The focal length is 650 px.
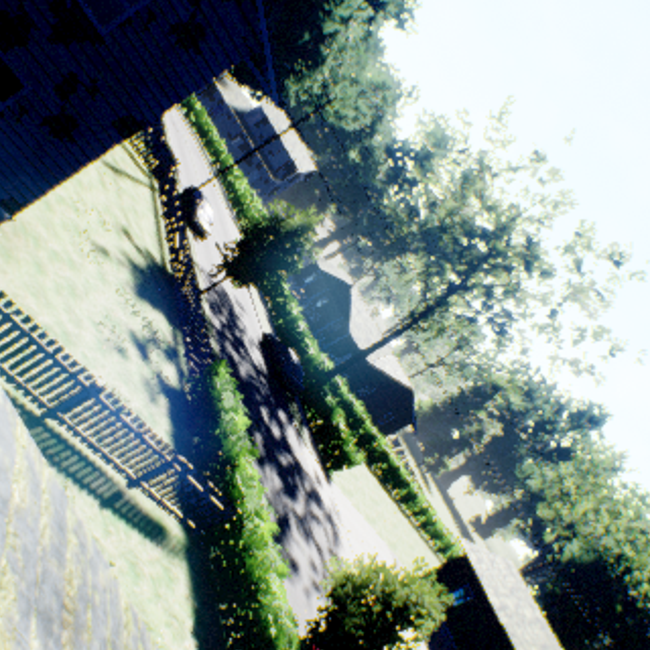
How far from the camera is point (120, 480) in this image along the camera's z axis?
15728mm

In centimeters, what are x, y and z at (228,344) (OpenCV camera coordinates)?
(-527, 104, 3415)

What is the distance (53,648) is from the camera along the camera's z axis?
9.94ft

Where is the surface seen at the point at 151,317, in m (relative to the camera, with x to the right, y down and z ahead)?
(-6.84, -0.27, 24.63)

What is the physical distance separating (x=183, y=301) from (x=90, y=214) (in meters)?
6.08

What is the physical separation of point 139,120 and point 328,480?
93.7 feet

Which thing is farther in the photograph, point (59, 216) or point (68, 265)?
point (59, 216)

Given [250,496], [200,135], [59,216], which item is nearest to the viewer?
[250,496]

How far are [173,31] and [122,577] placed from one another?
39.0 feet

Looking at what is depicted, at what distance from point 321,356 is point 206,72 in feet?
122

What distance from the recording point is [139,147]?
40.0 meters

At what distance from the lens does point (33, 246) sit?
18.1 m

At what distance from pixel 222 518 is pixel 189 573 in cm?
174

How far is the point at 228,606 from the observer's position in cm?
1653

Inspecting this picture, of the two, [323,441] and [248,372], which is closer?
[248,372]

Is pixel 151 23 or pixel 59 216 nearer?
pixel 151 23

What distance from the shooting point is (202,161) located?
65.6 m

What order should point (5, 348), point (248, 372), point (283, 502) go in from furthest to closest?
1. point (248, 372)
2. point (283, 502)
3. point (5, 348)

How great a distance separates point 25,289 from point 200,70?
7.20m

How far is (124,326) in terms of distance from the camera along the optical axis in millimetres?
21589

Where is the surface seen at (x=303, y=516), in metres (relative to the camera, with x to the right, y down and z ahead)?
(-1.12, 8.82, 29.72)

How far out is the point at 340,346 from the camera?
6680cm

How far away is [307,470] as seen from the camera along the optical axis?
35464 millimetres
